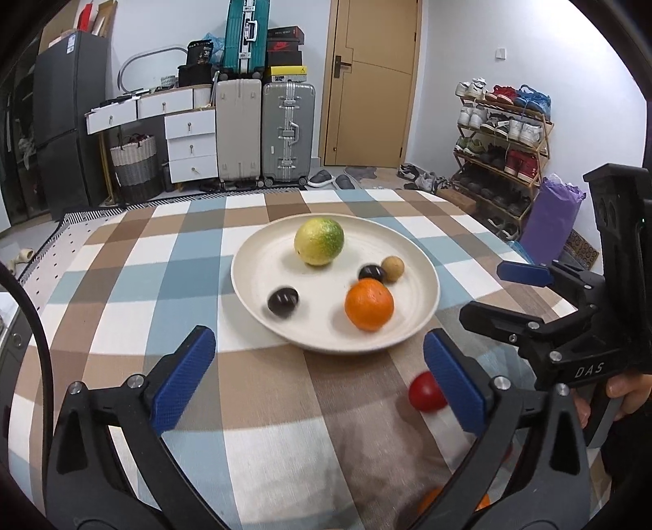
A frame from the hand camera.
pixel of the shoe rack	(501, 150)
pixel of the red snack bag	not found
